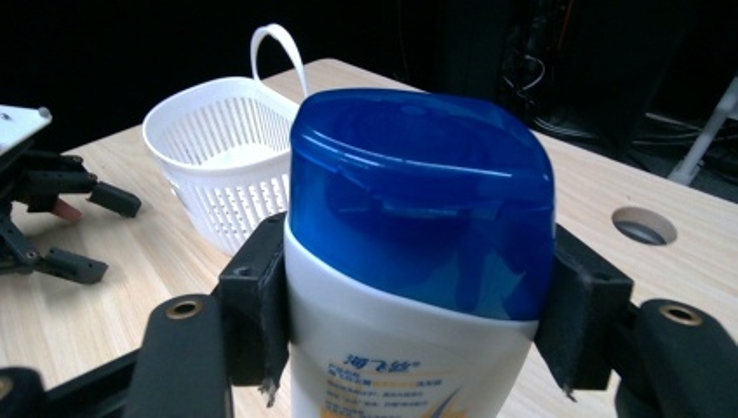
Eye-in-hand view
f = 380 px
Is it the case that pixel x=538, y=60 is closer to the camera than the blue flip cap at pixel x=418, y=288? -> No
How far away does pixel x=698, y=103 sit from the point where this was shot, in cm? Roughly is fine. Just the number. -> 164
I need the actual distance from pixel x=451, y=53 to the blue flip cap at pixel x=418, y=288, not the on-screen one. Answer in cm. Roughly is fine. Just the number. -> 144
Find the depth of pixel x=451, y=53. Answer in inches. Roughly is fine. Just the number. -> 53
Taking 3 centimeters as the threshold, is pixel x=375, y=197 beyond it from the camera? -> Yes
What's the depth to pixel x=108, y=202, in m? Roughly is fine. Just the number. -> 0.35
